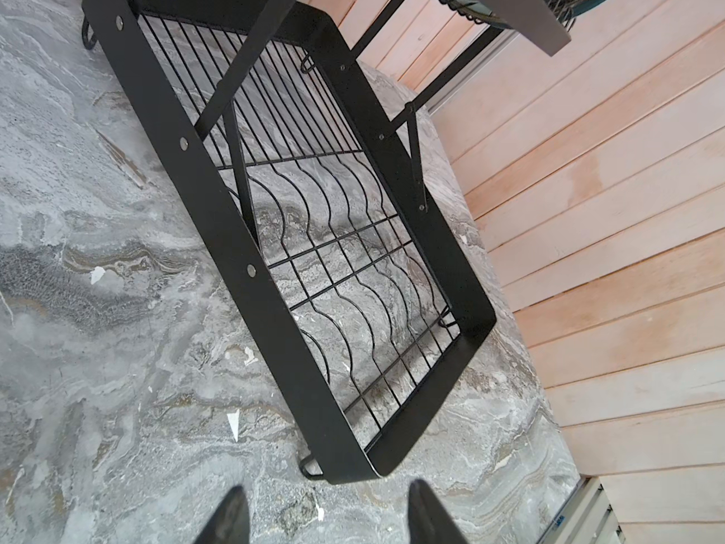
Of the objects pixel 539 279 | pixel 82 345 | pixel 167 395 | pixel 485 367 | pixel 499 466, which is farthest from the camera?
pixel 539 279

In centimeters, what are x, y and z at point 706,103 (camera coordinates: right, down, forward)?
(47.7, -21.9, 58.3)

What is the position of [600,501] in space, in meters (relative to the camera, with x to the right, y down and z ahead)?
(0.376, 0.342, 0.621)

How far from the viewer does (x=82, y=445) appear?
19.2 centimetres

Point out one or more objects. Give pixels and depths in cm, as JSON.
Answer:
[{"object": "dish rack", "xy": [231, 234], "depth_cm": 25.0}]

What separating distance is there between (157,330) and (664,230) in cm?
69.7

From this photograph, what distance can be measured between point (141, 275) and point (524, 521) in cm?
48.9

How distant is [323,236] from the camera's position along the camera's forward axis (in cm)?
40.3

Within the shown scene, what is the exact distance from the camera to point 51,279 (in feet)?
0.699

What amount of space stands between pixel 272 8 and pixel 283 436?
259mm

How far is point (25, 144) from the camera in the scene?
234 mm

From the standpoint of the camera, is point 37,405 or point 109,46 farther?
point 109,46

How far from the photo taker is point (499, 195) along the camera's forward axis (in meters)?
0.758

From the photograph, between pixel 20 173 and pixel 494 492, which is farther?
pixel 494 492

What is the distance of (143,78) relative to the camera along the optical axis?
259mm

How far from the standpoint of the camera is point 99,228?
9.68 inches

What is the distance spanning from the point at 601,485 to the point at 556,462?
148mm

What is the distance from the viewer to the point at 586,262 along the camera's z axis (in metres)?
0.668
